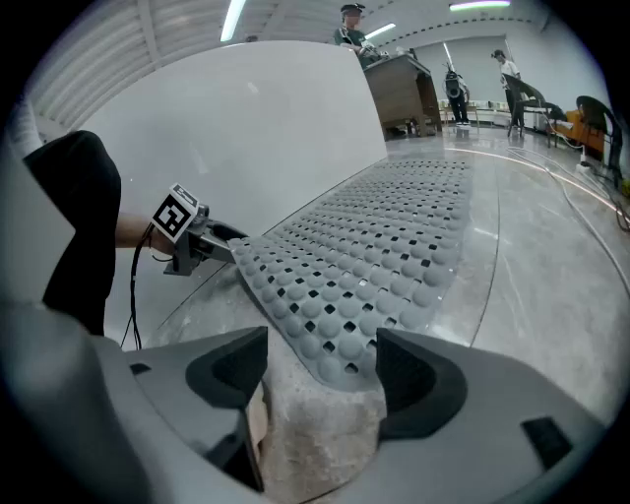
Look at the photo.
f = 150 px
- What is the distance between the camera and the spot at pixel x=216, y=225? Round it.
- 28 cm
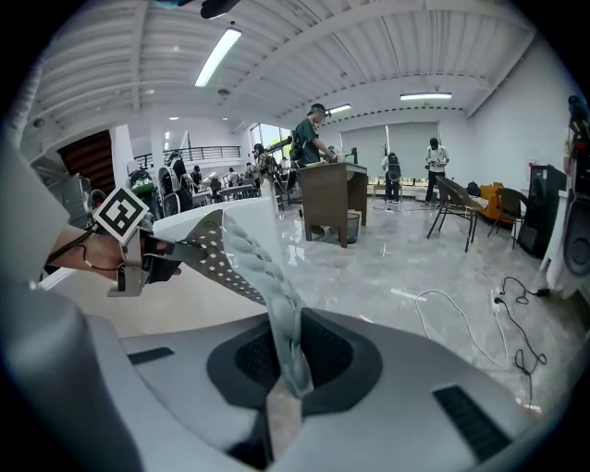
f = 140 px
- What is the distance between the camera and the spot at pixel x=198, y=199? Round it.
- 239 cm
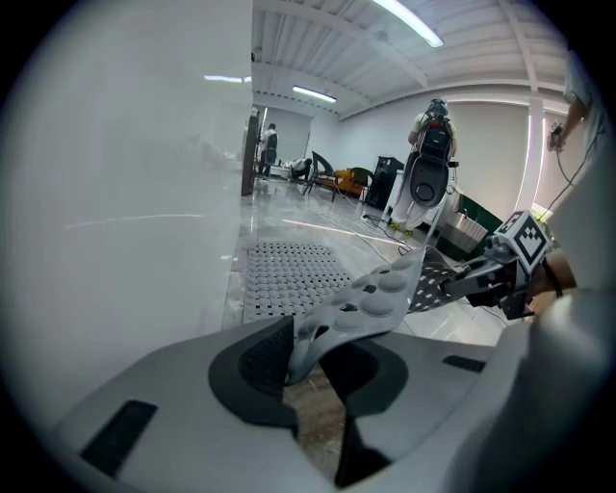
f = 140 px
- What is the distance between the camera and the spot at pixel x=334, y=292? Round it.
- 42 cm
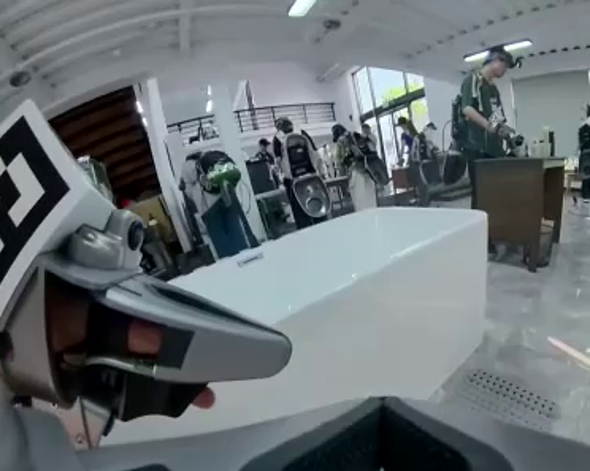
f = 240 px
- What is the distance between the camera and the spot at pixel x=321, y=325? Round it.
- 44 cm
